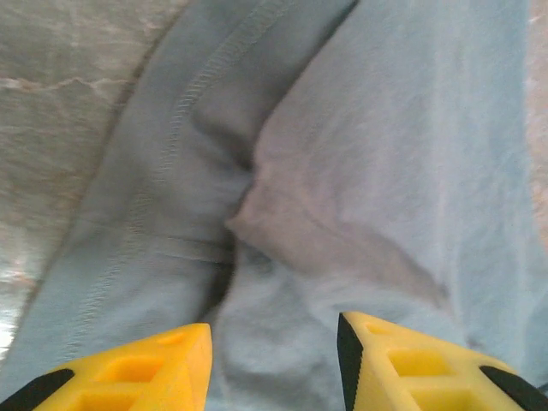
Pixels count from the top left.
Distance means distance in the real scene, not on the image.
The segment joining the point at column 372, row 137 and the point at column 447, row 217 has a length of 9.9 cm.
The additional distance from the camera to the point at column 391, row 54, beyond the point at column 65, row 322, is 4.4 cm.
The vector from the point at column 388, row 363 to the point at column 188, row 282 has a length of 8.5 cm.
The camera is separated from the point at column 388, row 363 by 6.5 cm.
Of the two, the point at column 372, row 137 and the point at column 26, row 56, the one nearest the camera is the point at column 26, row 56.
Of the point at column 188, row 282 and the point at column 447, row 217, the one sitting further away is the point at column 447, row 217.
